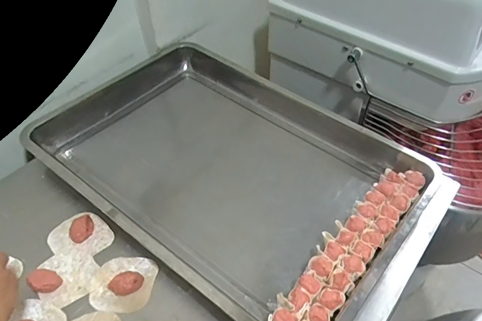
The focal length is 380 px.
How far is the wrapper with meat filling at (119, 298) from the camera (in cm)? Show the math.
Edge pixels: (90, 282), (154, 282)
Real size ≈ 8.5 cm
Size in the image = 154 − 90 = 64 px
Depth = focal length × real size ÷ size in the image = 380 × 8.5 ÷ 64 = 50.5 cm
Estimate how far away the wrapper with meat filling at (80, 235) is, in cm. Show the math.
Edge pixels: (47, 236), (114, 236)
Real size ≈ 9.7 cm
Size in the image = 114 − 47 = 67 px
Depth = focal length × real size ÷ size in the image = 380 × 9.7 ÷ 67 = 55.0 cm
